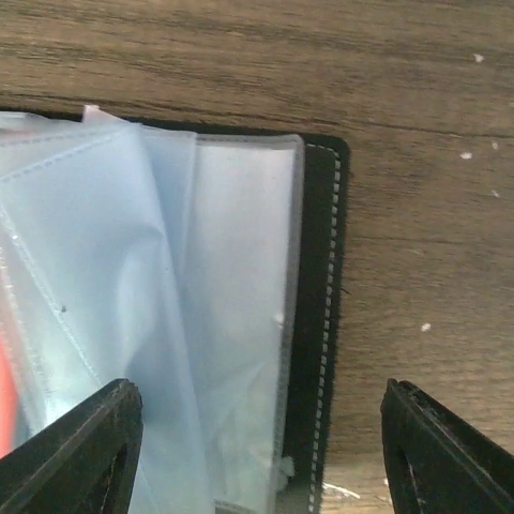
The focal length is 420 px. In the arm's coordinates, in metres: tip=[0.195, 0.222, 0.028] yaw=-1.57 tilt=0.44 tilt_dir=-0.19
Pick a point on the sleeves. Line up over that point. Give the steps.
Sleeves: at (162, 321)
Going straight down, the gripper lands at: (257, 387)
Offset right in the image ≈ -0.024 m
Offset up in the image ≈ 0.018 m
Image right, in the arm's axes = (cos(yaw), sin(yaw)) = (cos(-1.57), sin(-1.57)) = (0.001, -1.000)
Image up, in the arm's axes = (-sin(yaw), cos(yaw)) = (1.000, 0.001)
Move = offset right × image right + offset up × image up = -0.024 × (0.001, -1.000) + 0.018 × (1.000, 0.001) = (0.018, 0.024) m
New position = tip + move = (0.195, 0.222) + (0.018, 0.024) = (0.213, 0.246) m
Length of the move = √(0.018² + 0.024²) = 0.030 m
Lined up to begin with (within 0.02 m)? 0.030 ≥ 0.02, so no
